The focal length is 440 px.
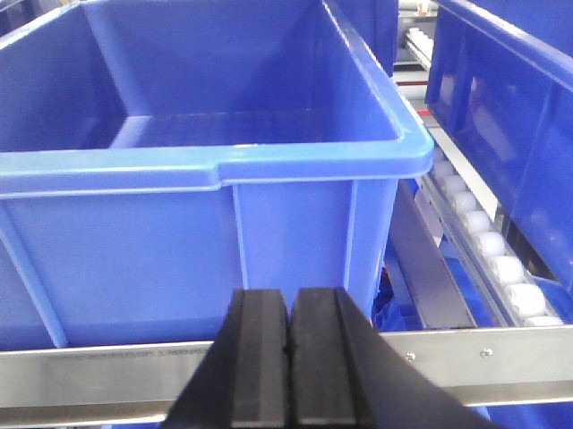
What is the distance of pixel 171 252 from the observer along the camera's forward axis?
0.266 meters

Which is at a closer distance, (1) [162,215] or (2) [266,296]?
(2) [266,296]

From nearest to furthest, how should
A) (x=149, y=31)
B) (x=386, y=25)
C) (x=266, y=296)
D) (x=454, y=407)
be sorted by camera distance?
(x=454, y=407)
(x=266, y=296)
(x=149, y=31)
(x=386, y=25)

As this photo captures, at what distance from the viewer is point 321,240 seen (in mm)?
270

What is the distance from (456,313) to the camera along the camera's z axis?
1.103 feet

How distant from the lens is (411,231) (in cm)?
42.7

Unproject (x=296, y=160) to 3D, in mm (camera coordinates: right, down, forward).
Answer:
(6, -21, 232)

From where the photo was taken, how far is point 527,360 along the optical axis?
33.1 cm

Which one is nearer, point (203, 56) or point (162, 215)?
point (162, 215)

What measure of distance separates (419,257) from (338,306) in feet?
1.012

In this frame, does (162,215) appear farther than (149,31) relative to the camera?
No

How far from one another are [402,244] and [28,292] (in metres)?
0.299

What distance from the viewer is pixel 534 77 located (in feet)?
1.288

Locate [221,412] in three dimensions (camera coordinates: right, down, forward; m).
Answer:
(-0.010, 0.033, 0.069)

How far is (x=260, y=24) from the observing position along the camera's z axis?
0.633 meters

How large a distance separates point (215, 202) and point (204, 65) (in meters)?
0.464

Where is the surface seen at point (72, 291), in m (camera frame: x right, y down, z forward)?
(-0.133, 0.058, 0.280)

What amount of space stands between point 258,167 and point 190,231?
0.060m

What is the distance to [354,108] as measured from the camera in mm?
371

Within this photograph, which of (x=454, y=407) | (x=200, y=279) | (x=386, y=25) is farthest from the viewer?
(x=386, y=25)

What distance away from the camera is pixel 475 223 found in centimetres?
46.9

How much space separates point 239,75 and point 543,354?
52.2 centimetres

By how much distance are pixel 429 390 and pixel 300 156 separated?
0.556 ft
